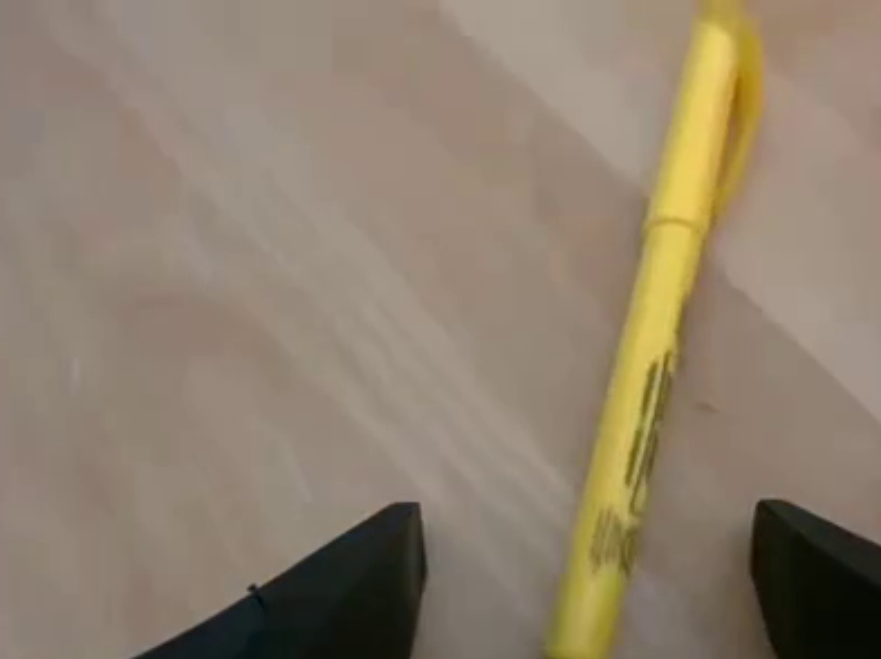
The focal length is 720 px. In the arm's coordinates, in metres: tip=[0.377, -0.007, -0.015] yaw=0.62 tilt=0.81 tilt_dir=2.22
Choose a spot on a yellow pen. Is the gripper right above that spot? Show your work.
Yellow pen: at (653, 384)
Going straight down, the gripper lands at: (584, 527)
Gap right in the picture ≈ 0.011 m
Gap up in the picture ≈ 0.023 m
Picture right, in the arm's axes = (cos(yaw), sin(yaw)) = (cos(0.62), sin(0.62)) = (0.814, 0.581)
Picture up, in the arm's axes = (-sin(yaw), cos(yaw)) = (-0.581, 0.814)
Move = gap right × picture right + gap up × picture up = 0.011 × (0.814, 0.581) + 0.023 × (-0.581, 0.814) = (-0.004, 0.025) m
Target = tip + move = (0.377, -0.007) + (-0.004, 0.025) = (0.373, 0.018) m
Length of the move = √((-0.004)² + 0.025²) = 0.025 m
Lined up (within 0.02 m)? 0.025 ≥ 0.02, so no
